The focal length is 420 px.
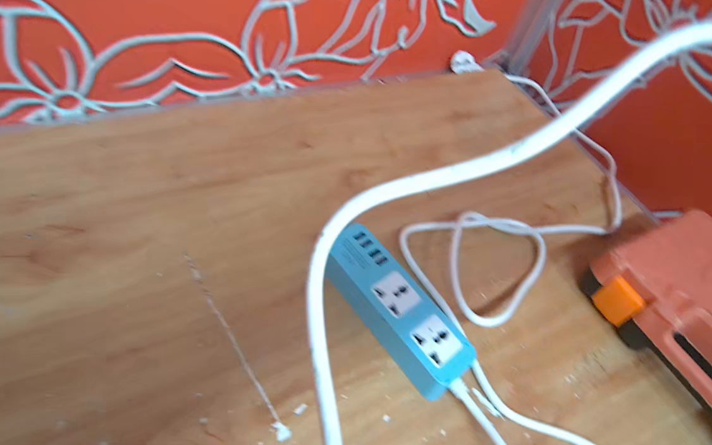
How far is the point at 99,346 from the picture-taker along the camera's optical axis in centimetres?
31.2

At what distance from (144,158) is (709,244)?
2.006 ft

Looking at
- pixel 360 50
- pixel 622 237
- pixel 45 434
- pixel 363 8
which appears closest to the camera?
pixel 45 434

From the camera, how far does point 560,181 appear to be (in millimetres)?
593

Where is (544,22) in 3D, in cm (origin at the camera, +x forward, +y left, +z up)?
(75.3, -31.5, 31.2)

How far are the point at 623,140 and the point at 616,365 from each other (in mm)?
394

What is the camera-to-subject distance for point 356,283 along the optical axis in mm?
368

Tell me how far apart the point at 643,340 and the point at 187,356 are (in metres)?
0.428

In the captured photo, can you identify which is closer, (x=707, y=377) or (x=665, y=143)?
(x=707, y=377)

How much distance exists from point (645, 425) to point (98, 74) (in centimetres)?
63.5

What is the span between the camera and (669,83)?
61.9cm

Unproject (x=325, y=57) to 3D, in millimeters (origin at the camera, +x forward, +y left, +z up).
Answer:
(606, 44, 214)

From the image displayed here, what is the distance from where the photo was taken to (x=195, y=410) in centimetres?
30.1

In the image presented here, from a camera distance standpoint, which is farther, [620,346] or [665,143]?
[665,143]

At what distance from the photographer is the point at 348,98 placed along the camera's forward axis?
59.8cm

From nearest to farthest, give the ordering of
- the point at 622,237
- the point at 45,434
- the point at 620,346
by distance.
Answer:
the point at 45,434
the point at 620,346
the point at 622,237

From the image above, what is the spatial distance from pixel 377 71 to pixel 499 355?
0.445 meters

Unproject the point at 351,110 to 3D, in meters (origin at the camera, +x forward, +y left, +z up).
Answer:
(0.581, 0.007, 0.139)

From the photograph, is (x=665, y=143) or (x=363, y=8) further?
(x=665, y=143)

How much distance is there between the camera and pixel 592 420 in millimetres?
376

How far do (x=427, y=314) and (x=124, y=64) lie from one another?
1.345 feet

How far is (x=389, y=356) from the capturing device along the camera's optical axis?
0.365m

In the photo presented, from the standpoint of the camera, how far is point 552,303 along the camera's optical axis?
0.452 meters
